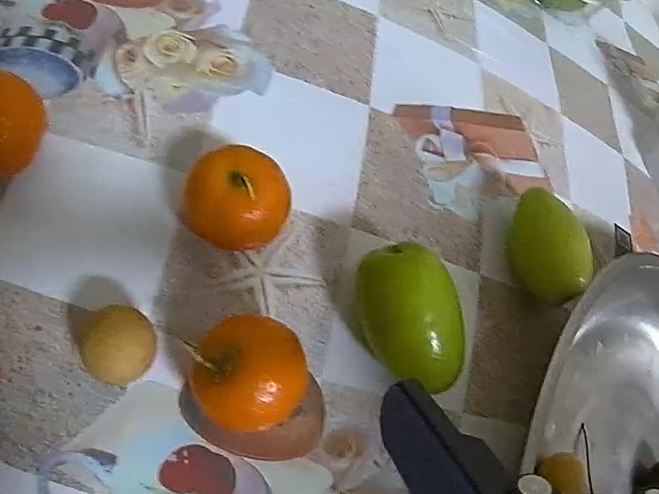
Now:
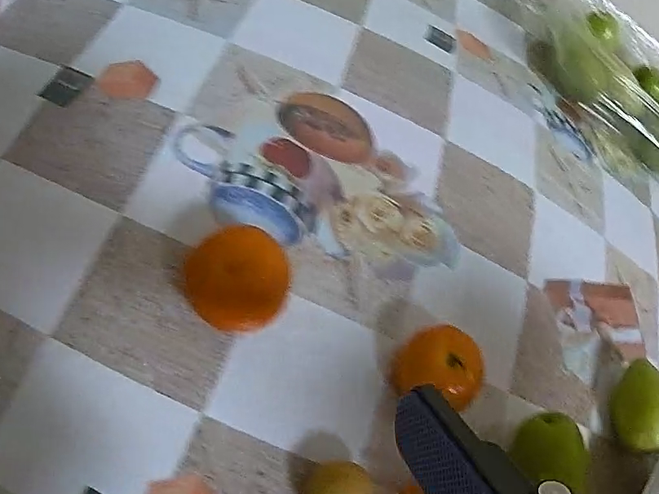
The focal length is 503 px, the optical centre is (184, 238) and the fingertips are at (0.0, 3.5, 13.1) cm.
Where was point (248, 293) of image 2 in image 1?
out of view
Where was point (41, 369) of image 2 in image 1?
out of view
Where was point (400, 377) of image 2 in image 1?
[185, 209]
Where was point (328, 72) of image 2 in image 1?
out of view
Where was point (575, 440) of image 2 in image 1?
[435, 271]
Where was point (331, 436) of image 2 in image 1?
[107, 281]
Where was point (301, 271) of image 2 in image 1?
[76, 115]
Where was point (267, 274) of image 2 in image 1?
[3, 110]
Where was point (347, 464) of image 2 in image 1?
[123, 309]
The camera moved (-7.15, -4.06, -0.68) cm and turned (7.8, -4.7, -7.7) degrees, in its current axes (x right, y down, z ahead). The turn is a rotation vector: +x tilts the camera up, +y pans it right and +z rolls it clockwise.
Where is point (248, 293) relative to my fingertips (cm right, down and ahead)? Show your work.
Match in image 1: out of view, so can't triangulate
Depth ≈ 17.2 cm
Right of the camera = (x - centre x) · depth / focal length = (248 - 184) · 17.2 / 503 = 2.2 cm
Down from the camera = (y - centre y) · depth / focal length = (293 - 238) · 17.2 / 503 = 1.9 cm
Offset = (right, down, depth) - fingertips = (2.2, 1.9, 17.2) - (0.0, 3.5, 13.1) = (2.2, -1.6, 4.1) cm
If I closed now, would that point be between the fingertips? no
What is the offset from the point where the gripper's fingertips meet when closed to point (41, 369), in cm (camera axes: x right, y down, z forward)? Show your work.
Match in image 1: out of view, so can't triangulate
Depth ≈ 18.3 cm
Right of the camera ≈ -5.5 cm
Down from the camera ≈ 5.1 cm
Offset = (right, down, depth) - fingertips = (-5.5, 5.1, 18.3) - (0.0, 3.5, 13.1) = (-5.5, 1.6, 5.2) cm
If I closed now, would that point be between the fingertips? no
